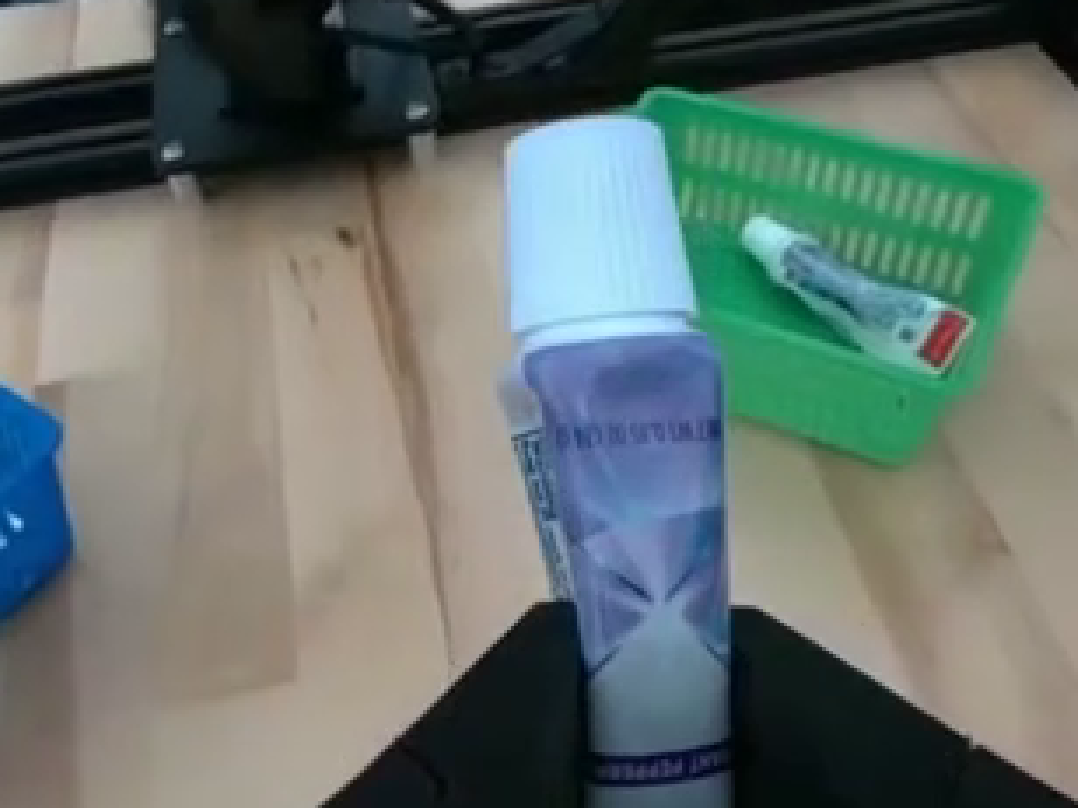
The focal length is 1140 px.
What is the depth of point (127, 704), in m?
0.345
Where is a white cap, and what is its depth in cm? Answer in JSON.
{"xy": [596, 250], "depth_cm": 9.4}
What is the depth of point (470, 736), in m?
0.077
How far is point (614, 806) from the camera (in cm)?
9.1
